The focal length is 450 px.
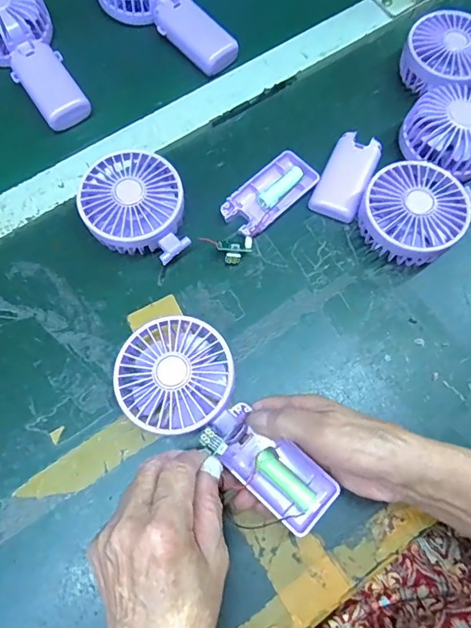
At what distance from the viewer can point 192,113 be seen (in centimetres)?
45.2

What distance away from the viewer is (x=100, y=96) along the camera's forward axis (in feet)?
1.552

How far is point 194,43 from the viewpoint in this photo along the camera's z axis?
0.458m

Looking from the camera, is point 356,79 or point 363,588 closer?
point 363,588

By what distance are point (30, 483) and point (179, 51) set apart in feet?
1.447

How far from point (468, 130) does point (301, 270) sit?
0.196 meters

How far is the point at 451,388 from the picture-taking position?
14.38 inches

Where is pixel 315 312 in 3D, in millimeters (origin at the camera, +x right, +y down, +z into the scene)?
(69, -1, 385)

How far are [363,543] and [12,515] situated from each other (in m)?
0.260

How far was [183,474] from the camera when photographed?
0.834ft

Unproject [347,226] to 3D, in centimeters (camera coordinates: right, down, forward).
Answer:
(10.4, -8.1, 41.3)

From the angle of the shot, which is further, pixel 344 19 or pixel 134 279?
pixel 344 19

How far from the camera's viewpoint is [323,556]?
12.70 inches

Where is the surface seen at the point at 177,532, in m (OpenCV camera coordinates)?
(-0.030, 0.112, 0.228)

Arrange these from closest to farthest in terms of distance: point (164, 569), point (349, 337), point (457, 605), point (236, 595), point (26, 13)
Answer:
point (164, 569)
point (457, 605)
point (236, 595)
point (349, 337)
point (26, 13)

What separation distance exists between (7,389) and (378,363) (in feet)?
1.003

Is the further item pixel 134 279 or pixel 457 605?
pixel 134 279

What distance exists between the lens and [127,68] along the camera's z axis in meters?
0.481

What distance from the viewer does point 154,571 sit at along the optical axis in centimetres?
22.2

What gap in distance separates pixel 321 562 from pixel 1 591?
22.8 centimetres

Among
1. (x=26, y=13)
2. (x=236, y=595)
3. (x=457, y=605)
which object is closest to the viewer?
(x=457, y=605)

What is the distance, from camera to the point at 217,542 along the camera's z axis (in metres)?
0.254

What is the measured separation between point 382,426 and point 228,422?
0.107 m
